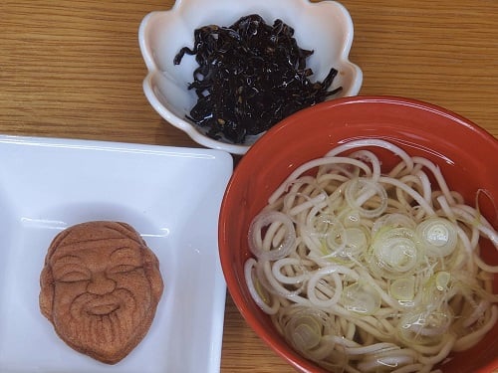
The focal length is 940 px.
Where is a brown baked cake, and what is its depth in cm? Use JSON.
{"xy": [101, 288], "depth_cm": 36.2}
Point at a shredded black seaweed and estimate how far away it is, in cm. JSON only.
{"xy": [251, 78], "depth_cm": 39.4}
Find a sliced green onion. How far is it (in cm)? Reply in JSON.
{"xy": [393, 253], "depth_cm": 34.7}
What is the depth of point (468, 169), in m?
0.351
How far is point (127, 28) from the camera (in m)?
0.422
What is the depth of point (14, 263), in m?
0.384
